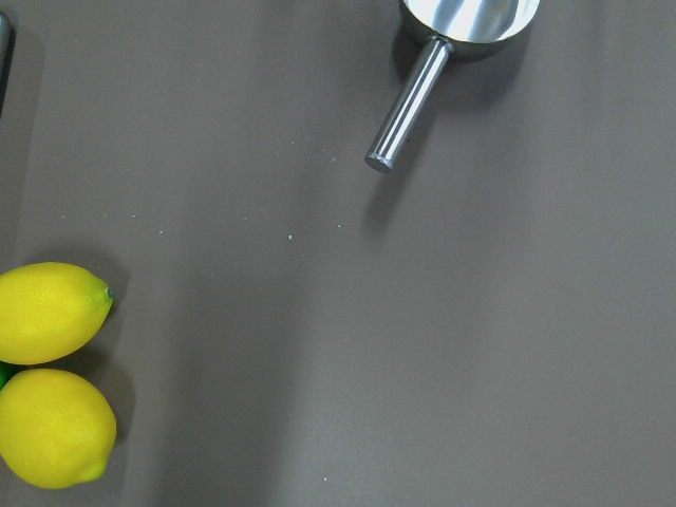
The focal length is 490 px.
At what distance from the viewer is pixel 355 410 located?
35.7cm

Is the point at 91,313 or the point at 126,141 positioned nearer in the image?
the point at 91,313

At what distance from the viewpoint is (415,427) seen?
0.355 metres

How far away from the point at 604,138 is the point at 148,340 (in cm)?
37.1

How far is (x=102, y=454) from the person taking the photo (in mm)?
321

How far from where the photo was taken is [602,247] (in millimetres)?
356

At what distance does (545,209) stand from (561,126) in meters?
0.064

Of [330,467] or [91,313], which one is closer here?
[91,313]

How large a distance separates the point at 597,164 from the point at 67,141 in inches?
15.80

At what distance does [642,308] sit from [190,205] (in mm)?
341

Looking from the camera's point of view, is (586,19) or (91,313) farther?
(586,19)

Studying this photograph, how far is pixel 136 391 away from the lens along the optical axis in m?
0.364

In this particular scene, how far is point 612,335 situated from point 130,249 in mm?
361

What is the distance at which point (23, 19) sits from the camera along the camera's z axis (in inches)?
15.13

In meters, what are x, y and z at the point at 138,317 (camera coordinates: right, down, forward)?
(-0.151, 0.049, 0.367)

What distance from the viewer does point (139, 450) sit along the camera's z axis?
0.361 meters

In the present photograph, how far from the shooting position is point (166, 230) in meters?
0.370

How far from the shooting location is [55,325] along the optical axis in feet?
1.044

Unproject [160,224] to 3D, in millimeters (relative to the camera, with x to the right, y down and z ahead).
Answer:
(-136, -21, 370)

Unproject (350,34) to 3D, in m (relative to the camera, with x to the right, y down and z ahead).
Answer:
(0.008, -0.166, 0.373)

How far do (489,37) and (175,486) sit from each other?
386 mm
